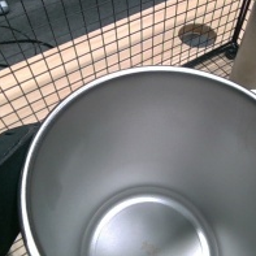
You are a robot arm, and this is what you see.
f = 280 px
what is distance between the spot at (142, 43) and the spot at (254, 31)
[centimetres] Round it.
19 cm
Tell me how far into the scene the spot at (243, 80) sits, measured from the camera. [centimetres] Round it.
17 cm
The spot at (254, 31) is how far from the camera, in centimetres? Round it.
15 cm
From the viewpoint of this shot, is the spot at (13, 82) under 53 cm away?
yes
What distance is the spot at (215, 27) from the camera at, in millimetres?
363 mm
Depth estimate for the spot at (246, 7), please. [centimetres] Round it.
31 cm
